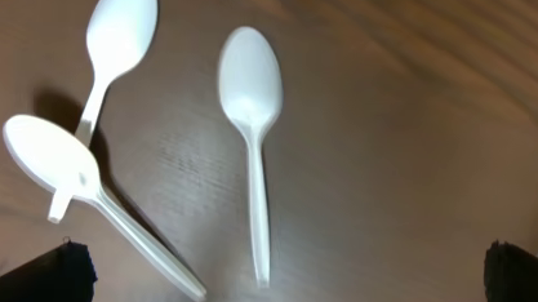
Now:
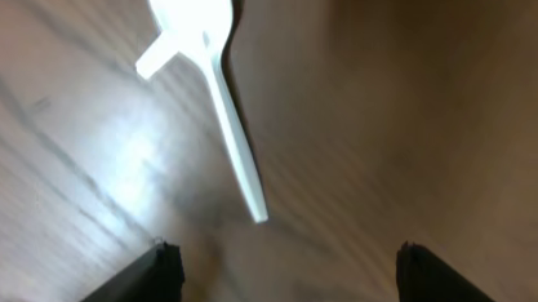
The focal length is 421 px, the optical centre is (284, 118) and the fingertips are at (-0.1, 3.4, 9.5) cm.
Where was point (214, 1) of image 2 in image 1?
[73, 153]
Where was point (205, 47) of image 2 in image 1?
[84, 185]
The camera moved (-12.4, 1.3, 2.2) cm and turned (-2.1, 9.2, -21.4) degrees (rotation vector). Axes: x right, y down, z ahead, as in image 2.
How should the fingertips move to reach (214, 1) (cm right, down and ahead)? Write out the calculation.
Match in image 1: (73, 153)
Lens distortion: small
With the camera's turn undone = (73, 153) rotated by (2.1, -9.2, 21.4) degrees = (-14, 40)
Shift in x = -14 − 214 = -228 px
Pixels from centre = -14 − 284 = -298 px
Depth = (focal length × move right − pixels from centre × move ahead) / shift = (421 × (-12.4) − (-298) × 2.2) / (-228) = (-5220.4 − (-655.6)) / (-228) = -4564.8 / (-228) = 20.0 cm
Right of the camera = (x − centre x) × depth / focal length = (214 − 284) × 20.0 / 421 = -3.3 cm
Down from the camera = (y − centre y) × depth / focal length = (1 − 118) × 20.0 / 421 = -5.6 cm
Offset = (right, down, depth) − fingertips = (-3.3, -5.6, 20.0) − (-0.1, 3.4, 9.5) = (-3.2, -9.0, 10.5) cm
Between the fingers? no
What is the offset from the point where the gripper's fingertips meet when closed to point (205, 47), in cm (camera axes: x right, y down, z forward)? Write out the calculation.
Match in image 1: (84, 185)
Lens distortion: small
With the camera's turn undone = (84, 185) rotated by (2.1, -9.2, 21.4) degrees = (-14, 77)
Shift in x = -14 − 205 = -219 px
Pixels from centre = -14 − 284 = -298 px
Depth = (focal length × move right − pixels from centre × move ahead) / shift = (421 × (-12.4) − (-298) × 2.2) / (-219) = (-5220.4 − (-655.6)) / (-219) = -4564.8 / (-219) = 20.8 cm
Right of the camera = (x − centre x) × depth / focal length = (205 − 284) × 20.8 / 421 = -3.9 cm
Down from the camera = (y − centre y) × depth / focal length = (47 − 118) × 20.8 / 421 = -3.5 cm
Offset = (right, down, depth) − fingertips = (-3.9, -3.5, 20.8) − (-0.1, 3.4, 9.5) = (-3.8, -6.9, 11.3) cm
Between the fingers? no
